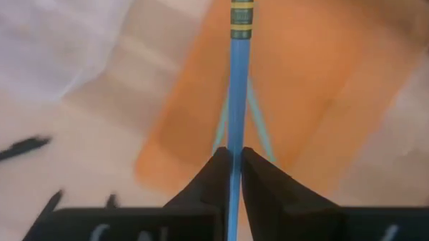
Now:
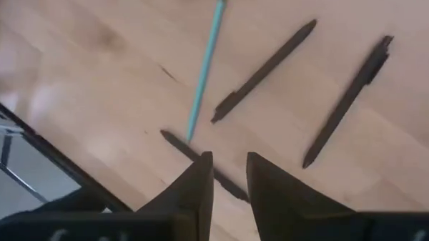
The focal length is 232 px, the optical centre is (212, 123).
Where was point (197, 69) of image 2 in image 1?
out of view
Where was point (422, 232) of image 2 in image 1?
on the gripper
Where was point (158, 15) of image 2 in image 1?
out of view
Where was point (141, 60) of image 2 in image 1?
out of view
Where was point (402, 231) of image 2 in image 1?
on the gripper
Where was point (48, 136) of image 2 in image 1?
out of view
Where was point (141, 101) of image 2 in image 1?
out of view
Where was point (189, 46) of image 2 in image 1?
out of view
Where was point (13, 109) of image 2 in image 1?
out of view
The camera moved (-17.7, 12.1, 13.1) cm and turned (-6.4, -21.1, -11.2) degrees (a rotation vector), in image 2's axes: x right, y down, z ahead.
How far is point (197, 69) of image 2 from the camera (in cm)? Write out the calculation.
Same point in image 1: out of view, so can't triangulate
Depth by eye ≈ 26.4 cm
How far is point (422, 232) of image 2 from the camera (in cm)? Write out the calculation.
Same point in image 1: it moves with the camera, so can't triangulate
Depth by eye ≈ 3.4 cm
